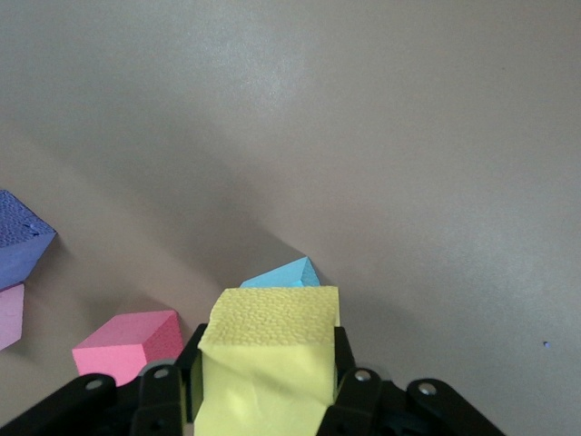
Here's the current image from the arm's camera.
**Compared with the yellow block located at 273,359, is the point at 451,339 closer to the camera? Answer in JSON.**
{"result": false}

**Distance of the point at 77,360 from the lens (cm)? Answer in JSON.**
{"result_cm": 27}

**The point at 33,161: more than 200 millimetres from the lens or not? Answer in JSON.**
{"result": true}

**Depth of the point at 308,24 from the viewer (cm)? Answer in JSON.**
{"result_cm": 26}

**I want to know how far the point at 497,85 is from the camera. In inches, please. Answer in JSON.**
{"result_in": 10}

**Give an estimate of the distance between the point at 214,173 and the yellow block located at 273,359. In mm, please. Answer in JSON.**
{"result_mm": 191}

